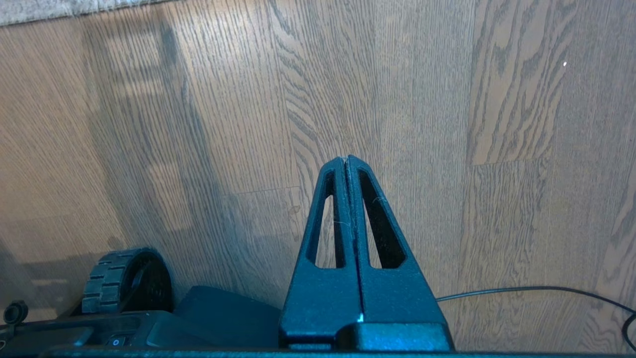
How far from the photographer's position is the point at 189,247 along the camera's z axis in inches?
21.61

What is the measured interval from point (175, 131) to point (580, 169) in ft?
1.991

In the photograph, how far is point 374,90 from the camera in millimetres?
433

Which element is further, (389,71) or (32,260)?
(32,260)

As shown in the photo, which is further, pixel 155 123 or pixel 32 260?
pixel 32 260

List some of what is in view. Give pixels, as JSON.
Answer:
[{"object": "thin black cable", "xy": [536, 288]}]

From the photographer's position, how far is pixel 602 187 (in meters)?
0.496

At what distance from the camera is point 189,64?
42.5 cm

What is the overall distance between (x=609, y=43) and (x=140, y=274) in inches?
28.33

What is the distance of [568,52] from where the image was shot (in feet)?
1.356

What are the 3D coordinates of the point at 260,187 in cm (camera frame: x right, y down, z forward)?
(-9.0, 0.7, 49.8)

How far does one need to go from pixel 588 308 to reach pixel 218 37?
30.78 inches

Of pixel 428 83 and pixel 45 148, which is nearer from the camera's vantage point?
pixel 428 83

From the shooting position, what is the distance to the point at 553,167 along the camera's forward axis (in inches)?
18.80

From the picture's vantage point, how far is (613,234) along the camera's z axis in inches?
20.99

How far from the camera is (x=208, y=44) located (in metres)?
0.414

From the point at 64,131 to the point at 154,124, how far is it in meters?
0.133

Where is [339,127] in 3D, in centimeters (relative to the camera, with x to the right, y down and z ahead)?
(2.9, -7.9, 45.6)
